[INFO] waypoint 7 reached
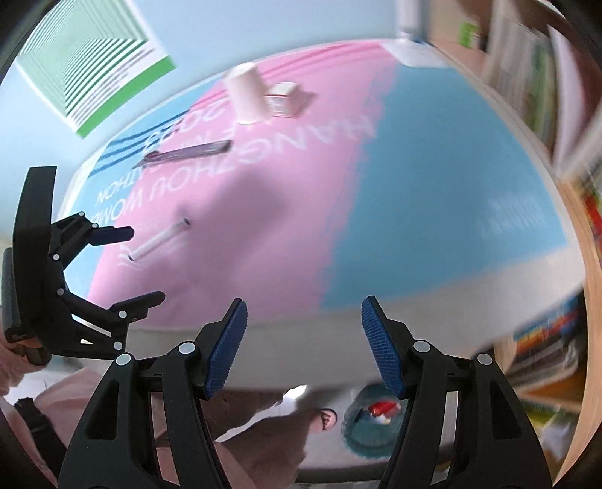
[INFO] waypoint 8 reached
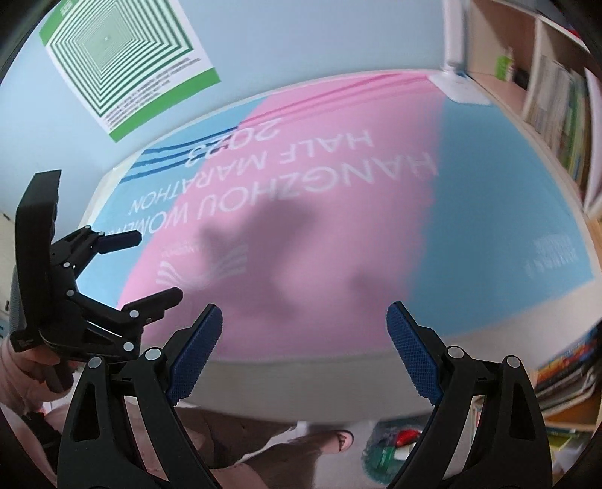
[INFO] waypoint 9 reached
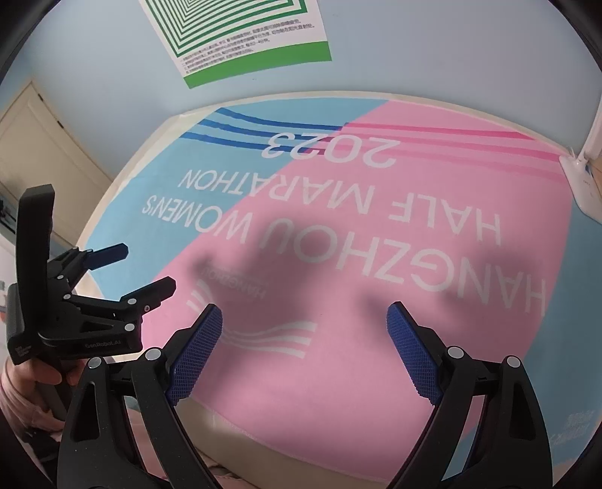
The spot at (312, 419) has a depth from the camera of 17.0 centimetres.
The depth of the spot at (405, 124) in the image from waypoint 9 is 32.8 centimetres.
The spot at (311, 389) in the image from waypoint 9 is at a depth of 18.6 centimetres.
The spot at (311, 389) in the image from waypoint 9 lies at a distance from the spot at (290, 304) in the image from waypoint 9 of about 9.1 centimetres.
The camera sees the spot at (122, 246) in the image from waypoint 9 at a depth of 20.0 centimetres.
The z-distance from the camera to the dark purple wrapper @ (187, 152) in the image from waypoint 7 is 32.1 centimetres.
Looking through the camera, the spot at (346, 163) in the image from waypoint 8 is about 31.1 centimetres away.
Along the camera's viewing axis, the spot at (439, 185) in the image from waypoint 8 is 25.3 centimetres out.
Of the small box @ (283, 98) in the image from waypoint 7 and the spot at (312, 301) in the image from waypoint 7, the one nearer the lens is the spot at (312, 301) in the image from waypoint 7.
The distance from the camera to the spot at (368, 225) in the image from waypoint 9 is 25.6 centimetres.
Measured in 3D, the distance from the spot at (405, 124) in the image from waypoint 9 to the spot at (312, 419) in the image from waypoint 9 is 43.5 centimetres.
